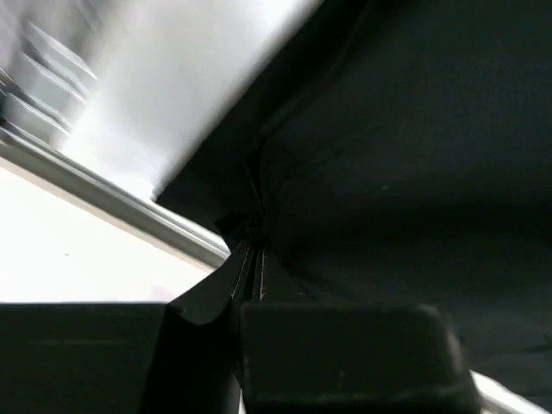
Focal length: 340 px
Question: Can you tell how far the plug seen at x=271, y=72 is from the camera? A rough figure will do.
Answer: I don't see the plug anywhere in the frame.

Question: How far is the surface at x=204, y=112 from where the picture was taken? A rough figure will do.
Answer: approx. 15 centimetres

